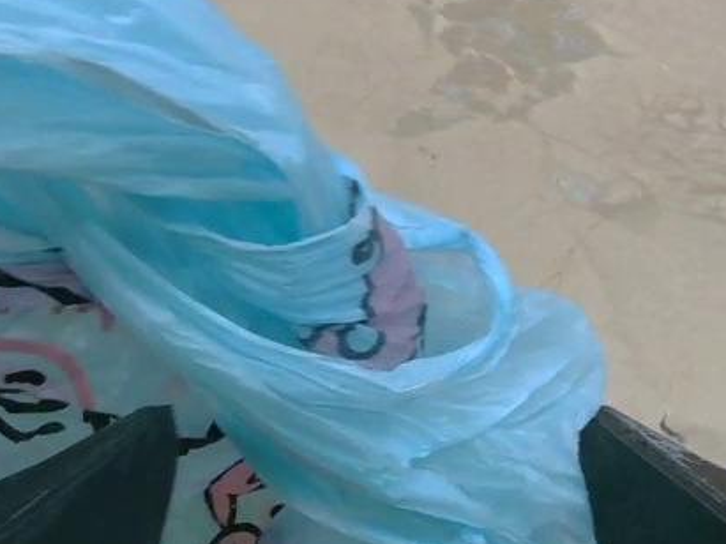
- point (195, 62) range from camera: 3.8 inches
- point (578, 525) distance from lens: 5.0 inches
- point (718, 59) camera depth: 14.9 inches
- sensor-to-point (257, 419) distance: 4.7 inches
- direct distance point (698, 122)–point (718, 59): 1.5 inches
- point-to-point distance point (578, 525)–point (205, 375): 2.6 inches
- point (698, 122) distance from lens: 14.5 inches
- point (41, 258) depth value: 4.7 inches
